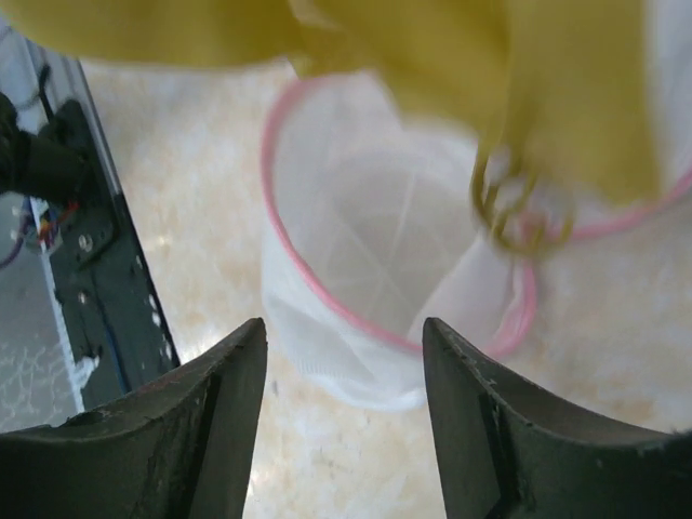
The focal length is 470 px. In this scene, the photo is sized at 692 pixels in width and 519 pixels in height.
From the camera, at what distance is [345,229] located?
34.0 centimetres

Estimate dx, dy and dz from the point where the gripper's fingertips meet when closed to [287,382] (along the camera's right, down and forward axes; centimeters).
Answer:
(-4.3, 6.8, 19.5)

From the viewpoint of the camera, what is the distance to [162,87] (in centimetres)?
46.9

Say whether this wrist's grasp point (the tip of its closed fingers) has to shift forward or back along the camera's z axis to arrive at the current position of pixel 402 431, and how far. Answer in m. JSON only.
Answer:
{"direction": "forward", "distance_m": 0.148}

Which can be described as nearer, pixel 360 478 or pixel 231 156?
pixel 360 478

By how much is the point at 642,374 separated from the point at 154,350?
1.208 ft

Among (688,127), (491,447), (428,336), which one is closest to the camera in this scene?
(491,447)

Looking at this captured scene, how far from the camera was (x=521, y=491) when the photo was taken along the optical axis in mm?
63

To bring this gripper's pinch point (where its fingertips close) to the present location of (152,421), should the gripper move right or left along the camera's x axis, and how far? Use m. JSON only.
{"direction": "left", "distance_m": 0.028}

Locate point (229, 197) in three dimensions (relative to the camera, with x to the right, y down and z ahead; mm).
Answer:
(-99, -53, 400)

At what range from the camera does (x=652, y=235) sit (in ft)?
0.813

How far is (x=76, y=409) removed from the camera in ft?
1.450

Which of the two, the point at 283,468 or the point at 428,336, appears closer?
the point at 428,336

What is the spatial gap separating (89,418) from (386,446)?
25.6 centimetres

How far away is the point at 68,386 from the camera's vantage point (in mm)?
452

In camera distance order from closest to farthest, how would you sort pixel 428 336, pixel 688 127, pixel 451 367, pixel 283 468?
1. pixel 451 367
2. pixel 428 336
3. pixel 688 127
4. pixel 283 468

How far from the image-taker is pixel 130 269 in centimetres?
44.4

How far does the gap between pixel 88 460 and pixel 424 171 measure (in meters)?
0.293

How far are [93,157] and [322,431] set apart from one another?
1.232 ft

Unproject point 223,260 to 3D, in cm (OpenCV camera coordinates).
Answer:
(-10.2, 0.0, 39.2)

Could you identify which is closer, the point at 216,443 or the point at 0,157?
the point at 216,443

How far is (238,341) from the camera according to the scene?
0.385 feet

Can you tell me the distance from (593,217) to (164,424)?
262 millimetres

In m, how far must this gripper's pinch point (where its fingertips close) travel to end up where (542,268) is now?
0.170

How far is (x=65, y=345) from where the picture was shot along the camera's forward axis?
465mm

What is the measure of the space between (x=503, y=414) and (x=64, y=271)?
51.7 centimetres

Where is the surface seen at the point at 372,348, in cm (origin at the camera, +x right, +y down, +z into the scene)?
(1.3, 4.4, 23.2)
